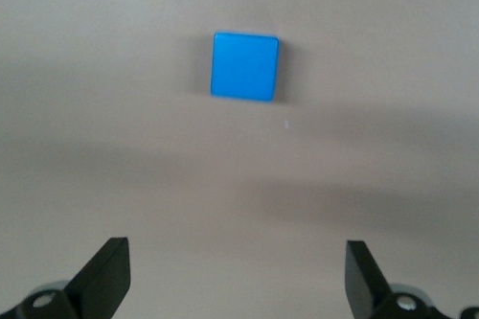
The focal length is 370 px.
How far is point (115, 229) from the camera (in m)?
0.36
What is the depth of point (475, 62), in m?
0.32
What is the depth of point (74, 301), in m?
0.11
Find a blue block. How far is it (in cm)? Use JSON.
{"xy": [245, 59], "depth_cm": 28.3}
